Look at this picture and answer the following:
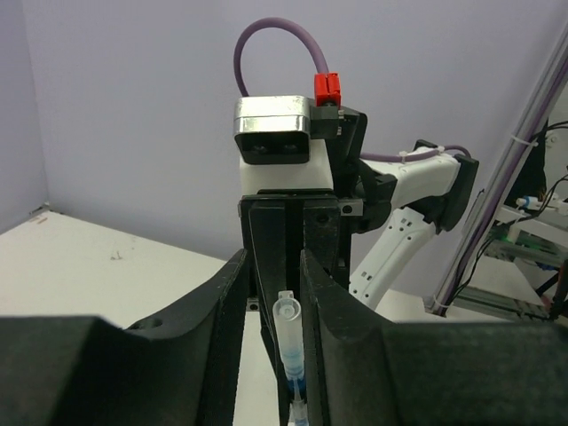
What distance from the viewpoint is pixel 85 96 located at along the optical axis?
785 mm

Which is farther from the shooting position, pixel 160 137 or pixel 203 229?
pixel 203 229

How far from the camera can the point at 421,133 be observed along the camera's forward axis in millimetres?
683

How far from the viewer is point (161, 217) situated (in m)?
0.879

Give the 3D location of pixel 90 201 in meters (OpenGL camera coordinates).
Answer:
(-0.524, 0.036, -0.902)

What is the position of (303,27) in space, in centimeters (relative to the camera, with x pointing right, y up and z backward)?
(2.7, 35.4, -64.5)

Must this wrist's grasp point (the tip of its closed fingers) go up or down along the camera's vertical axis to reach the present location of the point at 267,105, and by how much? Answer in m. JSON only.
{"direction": "up", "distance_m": 0.085}

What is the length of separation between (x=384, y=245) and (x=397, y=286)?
14.57 inches

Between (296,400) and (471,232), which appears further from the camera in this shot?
(471,232)

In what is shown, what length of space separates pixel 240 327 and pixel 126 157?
32.38 inches

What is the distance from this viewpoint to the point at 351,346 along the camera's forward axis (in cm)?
4.3

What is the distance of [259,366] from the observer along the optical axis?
0.592 metres

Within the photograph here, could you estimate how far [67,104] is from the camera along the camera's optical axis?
802 mm

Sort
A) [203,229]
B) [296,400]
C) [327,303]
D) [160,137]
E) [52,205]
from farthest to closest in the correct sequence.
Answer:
[52,205], [203,229], [160,137], [296,400], [327,303]

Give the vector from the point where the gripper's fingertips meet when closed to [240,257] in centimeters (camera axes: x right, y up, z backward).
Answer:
(-1.1, 0.8, 1.5)

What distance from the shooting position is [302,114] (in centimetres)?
18.5

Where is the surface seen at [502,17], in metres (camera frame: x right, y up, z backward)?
(0.363, 0.338, -0.583)

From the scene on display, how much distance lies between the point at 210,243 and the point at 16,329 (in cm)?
86.8

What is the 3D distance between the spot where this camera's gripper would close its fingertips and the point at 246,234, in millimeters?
71

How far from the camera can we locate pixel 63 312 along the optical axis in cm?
61.1

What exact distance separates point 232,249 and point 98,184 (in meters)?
0.383

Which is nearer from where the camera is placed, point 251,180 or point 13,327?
point 13,327

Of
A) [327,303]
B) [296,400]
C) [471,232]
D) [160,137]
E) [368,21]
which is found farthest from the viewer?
[160,137]

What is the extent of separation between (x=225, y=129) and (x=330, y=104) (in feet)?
1.939

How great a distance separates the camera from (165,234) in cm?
89.7

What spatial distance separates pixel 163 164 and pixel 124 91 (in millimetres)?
178

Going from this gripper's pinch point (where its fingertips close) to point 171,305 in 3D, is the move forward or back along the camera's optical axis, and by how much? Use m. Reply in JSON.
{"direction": "back", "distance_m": 0.059}
